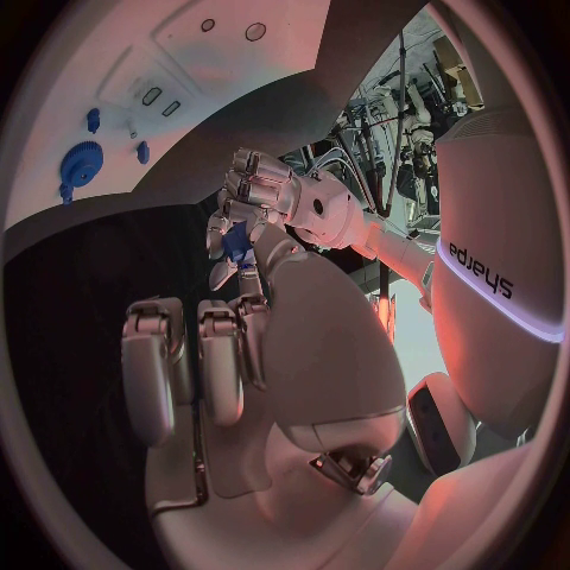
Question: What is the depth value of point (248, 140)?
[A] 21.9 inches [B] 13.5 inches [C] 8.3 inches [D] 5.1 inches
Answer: B

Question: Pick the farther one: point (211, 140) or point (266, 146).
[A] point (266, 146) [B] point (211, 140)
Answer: A

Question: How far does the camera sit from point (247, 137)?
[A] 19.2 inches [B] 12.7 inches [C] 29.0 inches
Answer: B

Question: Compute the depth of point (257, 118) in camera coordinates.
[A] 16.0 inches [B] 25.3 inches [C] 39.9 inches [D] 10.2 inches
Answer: D

